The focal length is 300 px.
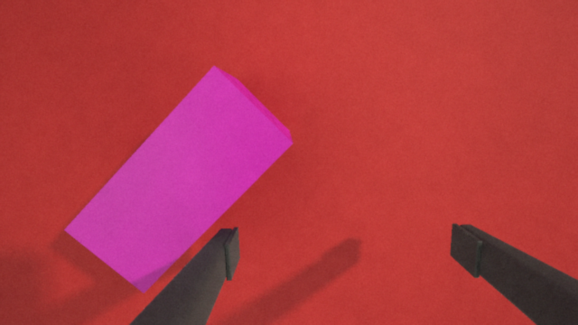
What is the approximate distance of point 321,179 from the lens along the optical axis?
6.29 inches

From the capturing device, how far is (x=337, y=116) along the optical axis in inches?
6.05

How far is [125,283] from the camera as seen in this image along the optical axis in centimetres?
16.9

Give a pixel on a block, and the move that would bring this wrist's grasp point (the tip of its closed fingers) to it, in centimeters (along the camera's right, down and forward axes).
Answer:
(181, 179), offset (-6.2, -2.7, -2.0)

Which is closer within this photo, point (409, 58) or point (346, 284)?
point (409, 58)

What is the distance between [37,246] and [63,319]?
4.5 centimetres

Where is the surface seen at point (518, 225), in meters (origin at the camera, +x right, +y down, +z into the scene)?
(0.128, 0.035, 0.167)

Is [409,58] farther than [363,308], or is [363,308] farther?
[363,308]

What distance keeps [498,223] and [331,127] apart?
109 mm

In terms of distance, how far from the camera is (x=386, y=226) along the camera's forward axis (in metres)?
0.166

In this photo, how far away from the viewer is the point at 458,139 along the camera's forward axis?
15.7 cm

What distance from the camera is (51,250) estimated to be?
16.4cm

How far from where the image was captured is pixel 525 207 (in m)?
0.165

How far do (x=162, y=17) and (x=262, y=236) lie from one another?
0.121 metres

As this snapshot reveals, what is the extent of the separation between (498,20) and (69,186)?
23.3cm

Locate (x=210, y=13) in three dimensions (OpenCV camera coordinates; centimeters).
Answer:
(-3.7, -7.1, 14.3)

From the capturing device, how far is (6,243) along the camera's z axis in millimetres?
163
